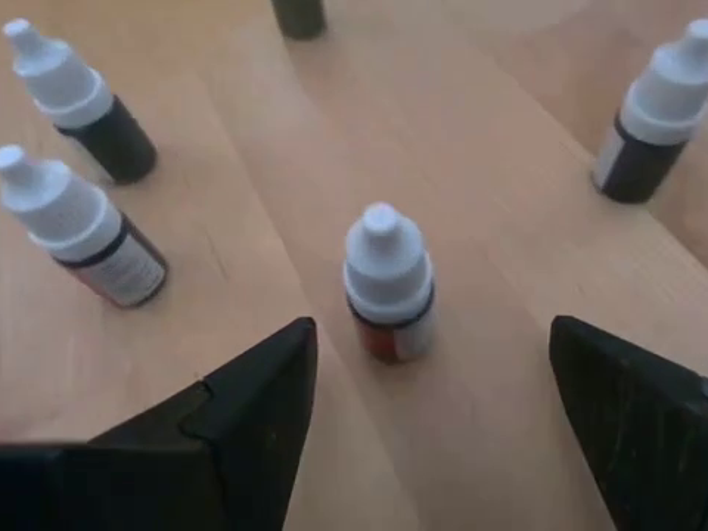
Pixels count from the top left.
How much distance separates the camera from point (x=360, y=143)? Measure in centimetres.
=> about 15.1 centimetres
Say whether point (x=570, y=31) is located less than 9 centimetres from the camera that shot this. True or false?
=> false
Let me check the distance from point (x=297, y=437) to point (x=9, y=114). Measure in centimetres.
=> about 16.7 centimetres
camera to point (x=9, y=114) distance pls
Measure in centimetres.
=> about 18.0 centimetres
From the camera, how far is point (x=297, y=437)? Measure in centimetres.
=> about 9.1 centimetres
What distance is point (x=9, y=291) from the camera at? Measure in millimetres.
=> about 139 millimetres
